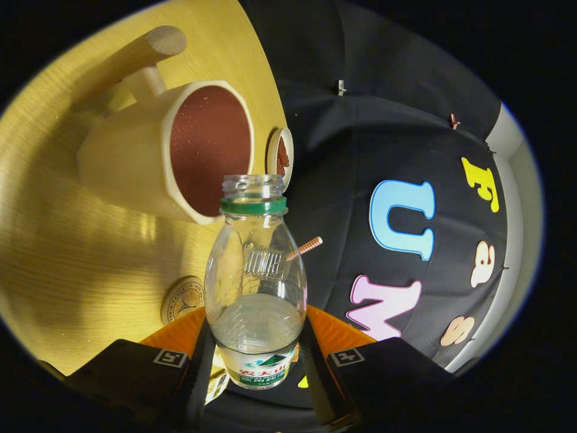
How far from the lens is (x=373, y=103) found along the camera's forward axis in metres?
0.751

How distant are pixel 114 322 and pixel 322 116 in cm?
102.6

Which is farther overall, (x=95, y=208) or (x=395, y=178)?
(x=395, y=178)

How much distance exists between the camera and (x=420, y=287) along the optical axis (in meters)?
0.565

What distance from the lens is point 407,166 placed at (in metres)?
0.695

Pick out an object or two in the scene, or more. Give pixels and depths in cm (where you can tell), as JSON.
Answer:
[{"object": "cream cup", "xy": [152, 159]}, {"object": "small round dish", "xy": [273, 157], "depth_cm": 49.7}, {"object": "striped straw-like stick", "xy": [306, 248]}, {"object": "clear plastic bottle", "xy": [255, 276]}, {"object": "wooden table", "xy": [67, 252]}, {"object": "round wooden coaster", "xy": [182, 298], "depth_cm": 24.1}]

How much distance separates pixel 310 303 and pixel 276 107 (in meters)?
0.758

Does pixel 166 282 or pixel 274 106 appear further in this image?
pixel 274 106

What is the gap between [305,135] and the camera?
2.684 ft

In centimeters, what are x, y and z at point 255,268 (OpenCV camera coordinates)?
(-1.4, 2.7, 8.4)

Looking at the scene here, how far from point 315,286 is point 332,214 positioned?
0.281m

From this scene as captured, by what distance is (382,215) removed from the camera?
650 mm

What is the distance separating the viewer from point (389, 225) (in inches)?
25.09

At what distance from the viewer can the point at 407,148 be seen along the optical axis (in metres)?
0.721

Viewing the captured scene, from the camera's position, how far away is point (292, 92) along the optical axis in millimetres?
791

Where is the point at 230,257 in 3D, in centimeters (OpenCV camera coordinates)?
(-2.6, 2.1, 8.5)

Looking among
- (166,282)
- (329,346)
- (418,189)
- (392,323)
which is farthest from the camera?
(418,189)

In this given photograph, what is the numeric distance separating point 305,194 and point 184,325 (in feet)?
2.151
